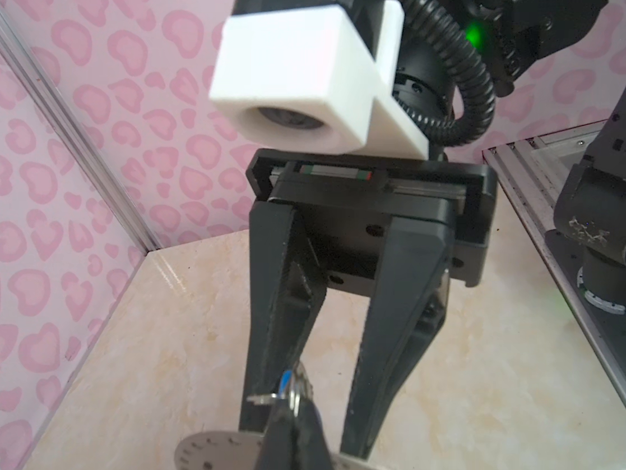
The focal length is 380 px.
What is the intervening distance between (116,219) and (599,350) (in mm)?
820

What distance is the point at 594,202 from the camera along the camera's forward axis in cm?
34.8

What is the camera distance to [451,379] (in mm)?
421

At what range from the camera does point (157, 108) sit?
677 mm

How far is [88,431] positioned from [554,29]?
646mm

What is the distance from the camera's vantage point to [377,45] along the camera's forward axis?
9.9 cm

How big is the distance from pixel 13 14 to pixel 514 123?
87.2 centimetres

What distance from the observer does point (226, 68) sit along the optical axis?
83 mm

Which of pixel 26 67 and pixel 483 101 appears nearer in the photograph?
pixel 483 101

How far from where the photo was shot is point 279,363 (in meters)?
0.149

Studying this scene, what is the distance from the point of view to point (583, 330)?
0.416 m

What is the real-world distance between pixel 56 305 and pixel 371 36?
2.381 feet

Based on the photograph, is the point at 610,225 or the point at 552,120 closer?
the point at 610,225

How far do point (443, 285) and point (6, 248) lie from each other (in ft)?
2.211

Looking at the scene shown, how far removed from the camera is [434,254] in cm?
12.6

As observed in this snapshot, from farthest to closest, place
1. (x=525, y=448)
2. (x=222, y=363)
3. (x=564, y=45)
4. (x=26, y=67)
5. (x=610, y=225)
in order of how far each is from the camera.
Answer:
(x=26, y=67), (x=222, y=363), (x=525, y=448), (x=610, y=225), (x=564, y=45)

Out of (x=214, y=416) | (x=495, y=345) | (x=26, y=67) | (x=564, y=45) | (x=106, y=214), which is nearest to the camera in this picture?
(x=564, y=45)

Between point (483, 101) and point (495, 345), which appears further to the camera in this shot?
point (495, 345)

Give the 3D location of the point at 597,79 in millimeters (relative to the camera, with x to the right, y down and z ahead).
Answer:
(444, -231, 604)

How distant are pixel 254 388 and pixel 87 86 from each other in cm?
72.5

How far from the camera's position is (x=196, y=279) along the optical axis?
2.274ft

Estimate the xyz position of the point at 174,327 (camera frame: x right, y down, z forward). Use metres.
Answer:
(-0.231, 0.141, 0.619)

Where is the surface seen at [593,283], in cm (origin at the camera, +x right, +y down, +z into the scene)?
(28.4, 4.4, 40.8)
